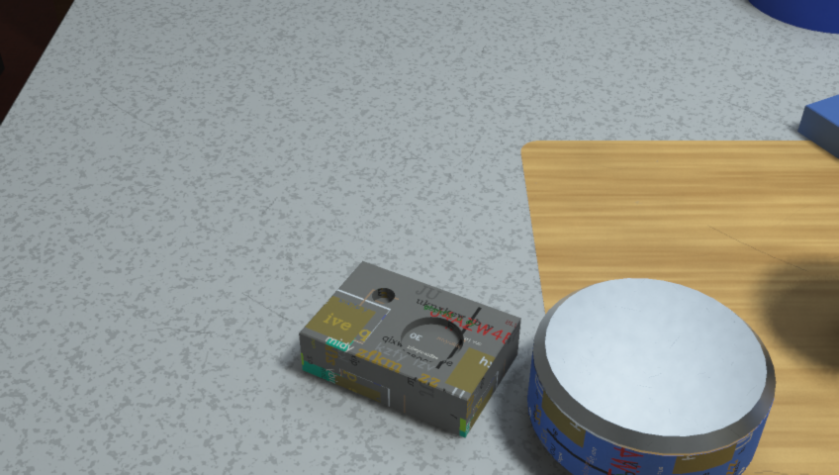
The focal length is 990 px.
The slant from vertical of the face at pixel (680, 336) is 90 degrees.
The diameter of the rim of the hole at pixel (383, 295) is 0.9 centimetres.
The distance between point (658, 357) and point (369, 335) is 10.7 centimetres.
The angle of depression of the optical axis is 39 degrees.
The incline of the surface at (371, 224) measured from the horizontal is 0 degrees.
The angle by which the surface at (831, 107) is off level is 0 degrees.
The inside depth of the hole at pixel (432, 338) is 0.4 centimetres.
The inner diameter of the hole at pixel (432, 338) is 2.4 centimetres.
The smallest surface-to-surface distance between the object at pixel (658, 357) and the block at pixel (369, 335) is 1.1 centimetres.
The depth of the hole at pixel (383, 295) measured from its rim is 0.5 centimetres.
